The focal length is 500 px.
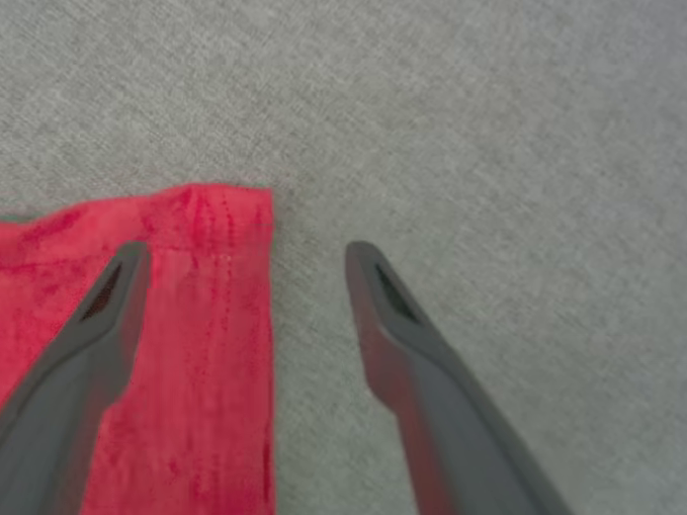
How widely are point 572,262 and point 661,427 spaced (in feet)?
0.203

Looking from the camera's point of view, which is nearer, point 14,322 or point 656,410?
point 14,322

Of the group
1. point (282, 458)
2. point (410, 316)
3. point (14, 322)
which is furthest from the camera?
point (282, 458)

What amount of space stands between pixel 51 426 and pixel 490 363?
0.419 feet

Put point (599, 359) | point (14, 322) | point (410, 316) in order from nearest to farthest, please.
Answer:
point (410, 316)
point (14, 322)
point (599, 359)

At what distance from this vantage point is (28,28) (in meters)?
0.118

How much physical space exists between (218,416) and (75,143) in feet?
0.281

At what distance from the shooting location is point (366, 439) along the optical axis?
0.150 m

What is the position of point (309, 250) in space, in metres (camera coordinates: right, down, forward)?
(-0.010, -0.002, 0.142)

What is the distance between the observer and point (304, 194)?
0.461 feet

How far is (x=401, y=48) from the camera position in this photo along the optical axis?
14.8 cm

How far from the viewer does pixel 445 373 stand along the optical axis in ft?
0.260

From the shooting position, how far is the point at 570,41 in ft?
0.541

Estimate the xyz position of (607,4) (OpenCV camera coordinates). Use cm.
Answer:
(8.4, -8.1, 17.0)

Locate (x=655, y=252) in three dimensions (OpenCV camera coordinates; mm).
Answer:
(96, -2, 174)

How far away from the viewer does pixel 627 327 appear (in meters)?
0.172

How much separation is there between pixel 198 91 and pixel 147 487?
0.112 meters

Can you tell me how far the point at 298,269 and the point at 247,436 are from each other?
0.160ft

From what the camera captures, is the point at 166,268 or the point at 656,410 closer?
the point at 166,268

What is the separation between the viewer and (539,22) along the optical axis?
0.162m

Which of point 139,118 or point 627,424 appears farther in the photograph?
point 627,424

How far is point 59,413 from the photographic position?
2.46 inches
